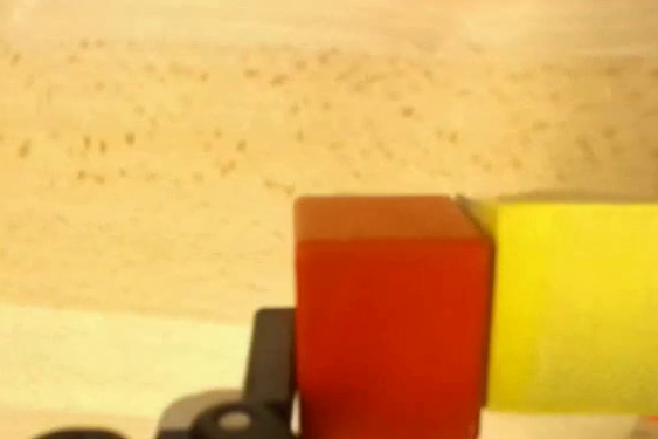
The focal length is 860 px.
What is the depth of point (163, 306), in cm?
27.2
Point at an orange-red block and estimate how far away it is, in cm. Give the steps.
Position in the image: (393, 251)
Edges: (297, 322), (488, 320)
Apparent span = √((488 - 297)² + (322 - 320)²) = 191 px
Actual span ≈ 3.0 cm
Distance = focal length · actual span / apparent span = 860 · 3.0 / 191 = 13.5 cm
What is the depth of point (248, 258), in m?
0.258
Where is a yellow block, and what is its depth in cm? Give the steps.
Position in the image: (622, 274)
Edges: (614, 412), (619, 204)
Apparent span = √((619 - 614)² + (412 - 204)²) = 208 px
Actual span ≈ 3.4 cm
Distance = focal length · actual span / apparent span = 860 · 3.4 / 208 = 14.1 cm
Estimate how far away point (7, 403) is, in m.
0.306
